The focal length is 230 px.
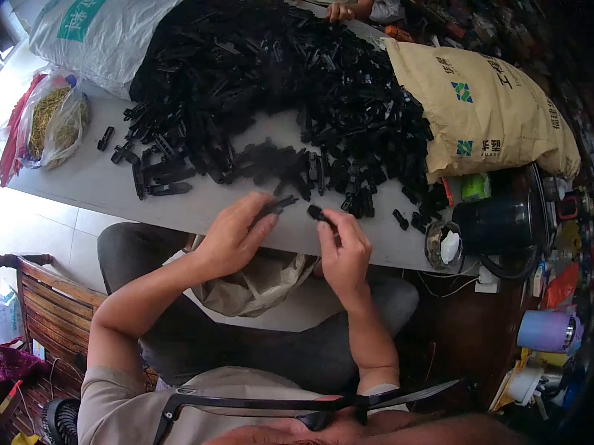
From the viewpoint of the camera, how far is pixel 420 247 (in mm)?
471

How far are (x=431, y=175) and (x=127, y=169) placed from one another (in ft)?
2.037

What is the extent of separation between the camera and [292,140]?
398 millimetres

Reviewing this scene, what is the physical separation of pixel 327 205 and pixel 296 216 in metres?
0.061

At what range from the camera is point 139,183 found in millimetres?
309

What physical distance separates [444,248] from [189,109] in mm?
591

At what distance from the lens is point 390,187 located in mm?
460

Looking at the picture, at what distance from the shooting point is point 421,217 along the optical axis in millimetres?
484

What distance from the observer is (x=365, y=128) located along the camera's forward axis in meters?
0.412

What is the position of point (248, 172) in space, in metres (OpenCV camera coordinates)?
(-0.082, -0.085, 0.376)

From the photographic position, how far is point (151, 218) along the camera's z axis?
320 millimetres

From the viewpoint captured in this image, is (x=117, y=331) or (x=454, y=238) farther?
(x=454, y=238)

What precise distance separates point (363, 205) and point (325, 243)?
0.137m

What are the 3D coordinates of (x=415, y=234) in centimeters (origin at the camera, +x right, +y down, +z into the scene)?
(27.1, 2.7, 47.0)

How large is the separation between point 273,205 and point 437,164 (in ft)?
1.288

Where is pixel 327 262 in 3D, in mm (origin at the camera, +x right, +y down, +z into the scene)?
(45, 57, 328)

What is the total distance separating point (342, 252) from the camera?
323 millimetres

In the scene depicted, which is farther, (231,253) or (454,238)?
(454,238)

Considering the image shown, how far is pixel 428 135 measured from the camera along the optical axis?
1.365 feet

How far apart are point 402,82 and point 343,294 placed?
480 mm
